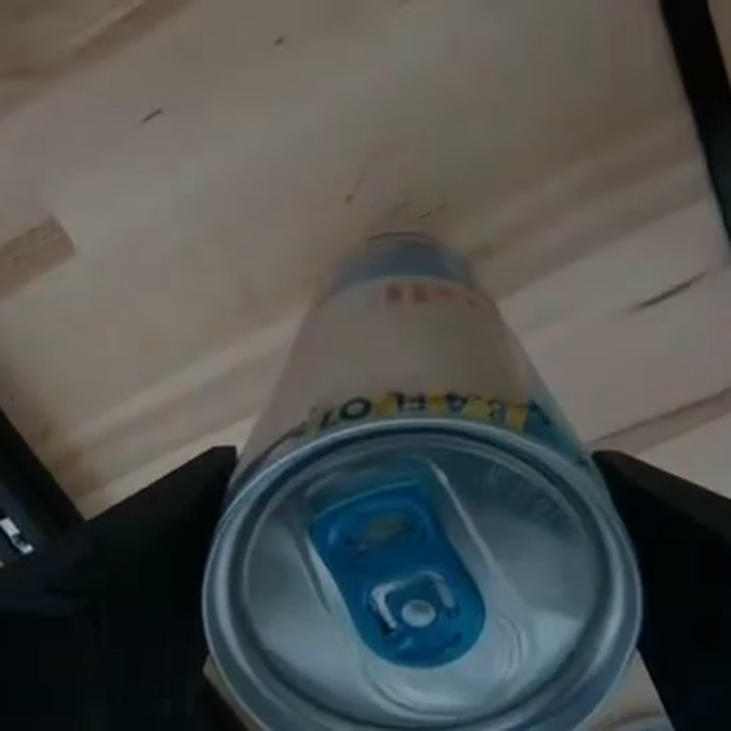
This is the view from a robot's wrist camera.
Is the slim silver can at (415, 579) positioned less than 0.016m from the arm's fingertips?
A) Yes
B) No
B)
